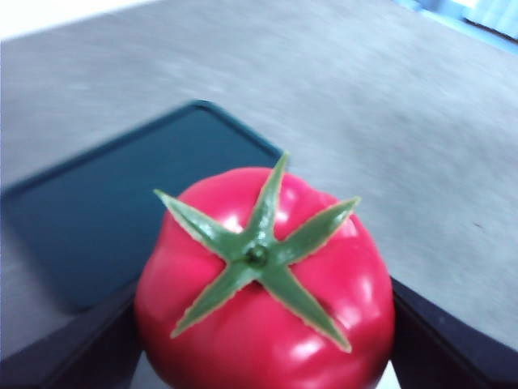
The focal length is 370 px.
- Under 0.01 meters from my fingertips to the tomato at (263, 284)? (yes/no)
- No
